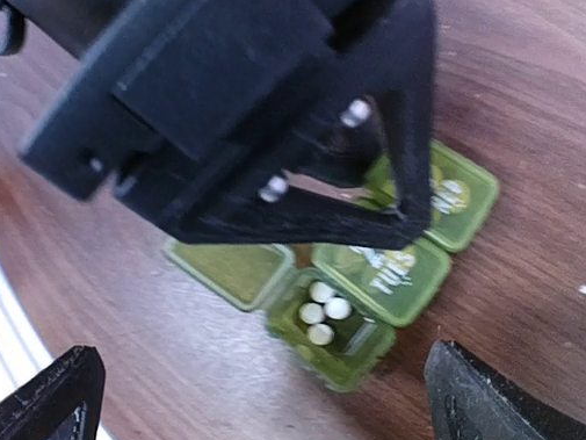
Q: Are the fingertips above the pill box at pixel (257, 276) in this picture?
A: no
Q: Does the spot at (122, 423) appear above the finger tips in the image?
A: no
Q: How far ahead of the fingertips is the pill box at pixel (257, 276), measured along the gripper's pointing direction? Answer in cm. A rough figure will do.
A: 4
